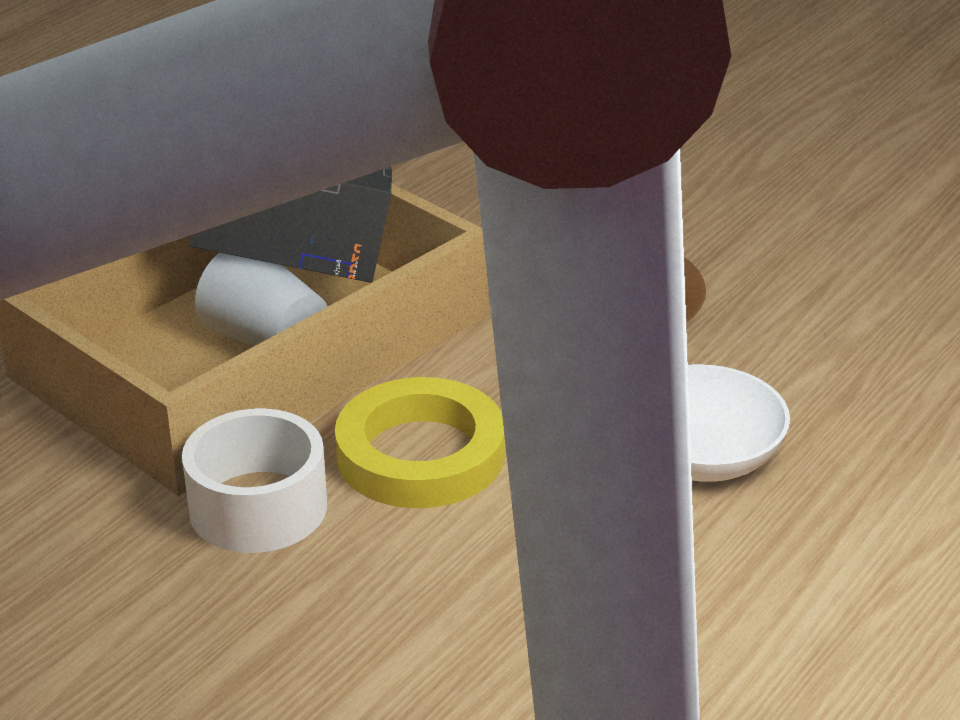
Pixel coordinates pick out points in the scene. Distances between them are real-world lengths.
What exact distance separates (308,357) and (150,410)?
0.122 m

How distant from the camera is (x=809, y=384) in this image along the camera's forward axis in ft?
4.418

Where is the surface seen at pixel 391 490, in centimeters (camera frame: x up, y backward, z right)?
(-8.6, -123.1, -5.8)

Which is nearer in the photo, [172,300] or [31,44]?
[172,300]

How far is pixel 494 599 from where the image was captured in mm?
1163

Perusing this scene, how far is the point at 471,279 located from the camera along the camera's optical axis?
138.9cm

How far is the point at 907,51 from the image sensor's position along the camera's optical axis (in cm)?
179.0

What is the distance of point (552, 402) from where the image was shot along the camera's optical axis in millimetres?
618

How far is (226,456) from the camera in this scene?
4.106ft

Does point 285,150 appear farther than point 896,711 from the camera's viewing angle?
No

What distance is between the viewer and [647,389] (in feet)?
2.026

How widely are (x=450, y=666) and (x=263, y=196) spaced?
1.971 ft

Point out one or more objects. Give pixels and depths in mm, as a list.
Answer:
- cup (252, 299): 1334 mm

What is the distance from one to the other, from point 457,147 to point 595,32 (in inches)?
44.25

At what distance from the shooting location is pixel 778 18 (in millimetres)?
1853

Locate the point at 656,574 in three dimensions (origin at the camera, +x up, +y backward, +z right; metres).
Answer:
(-0.077, -0.665, 0.063)

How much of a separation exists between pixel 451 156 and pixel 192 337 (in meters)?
0.340

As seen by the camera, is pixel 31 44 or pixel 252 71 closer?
pixel 252 71
